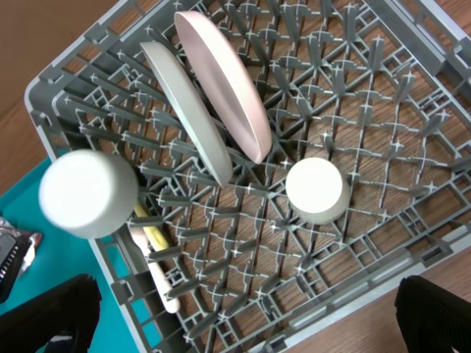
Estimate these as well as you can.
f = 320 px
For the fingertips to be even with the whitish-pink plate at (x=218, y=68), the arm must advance 21.8 centimeters.
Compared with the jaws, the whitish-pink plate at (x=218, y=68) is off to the left.
